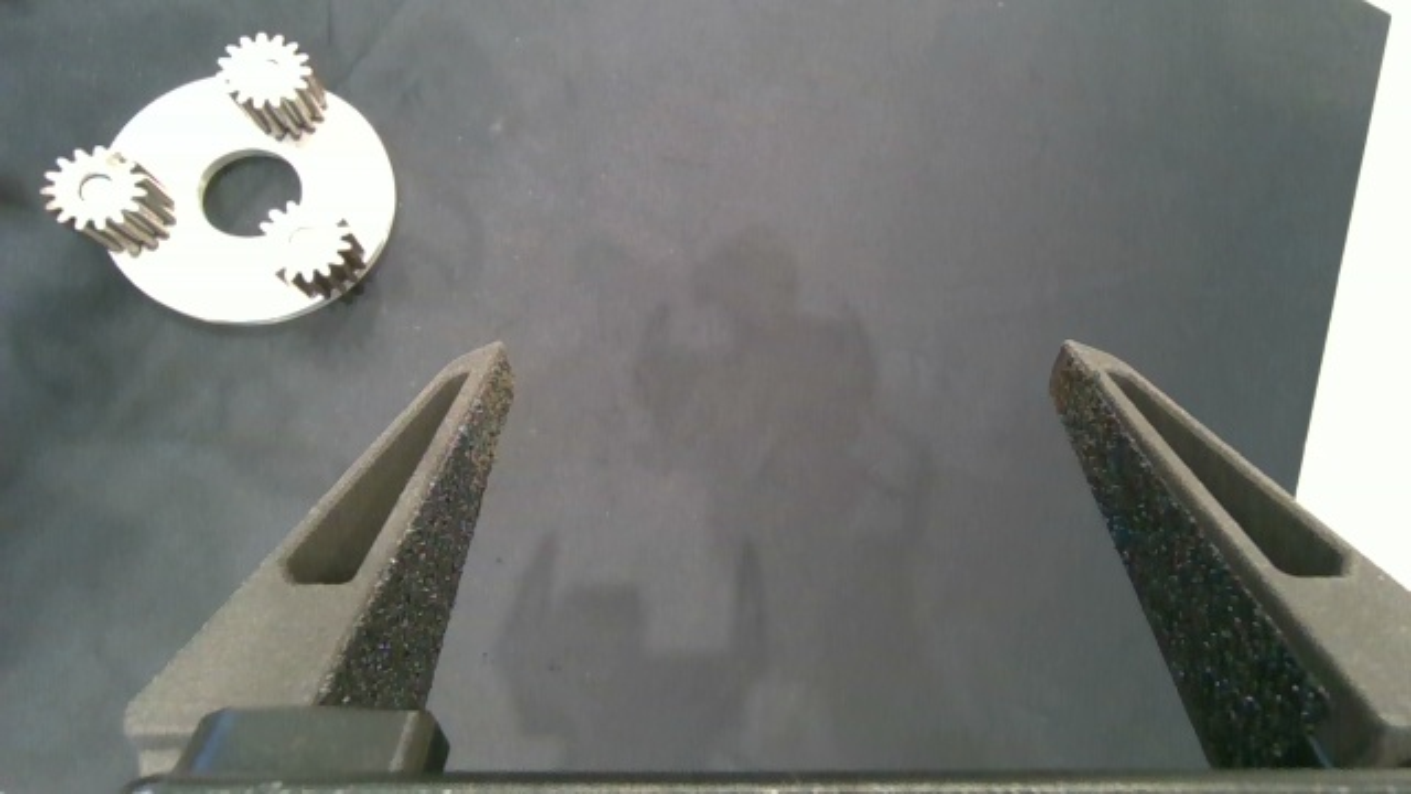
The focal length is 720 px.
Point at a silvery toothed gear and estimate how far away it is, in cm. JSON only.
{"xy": [256, 111], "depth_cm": 34.8}
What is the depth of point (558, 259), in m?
0.390
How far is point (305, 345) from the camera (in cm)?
35.9
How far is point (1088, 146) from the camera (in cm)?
46.2
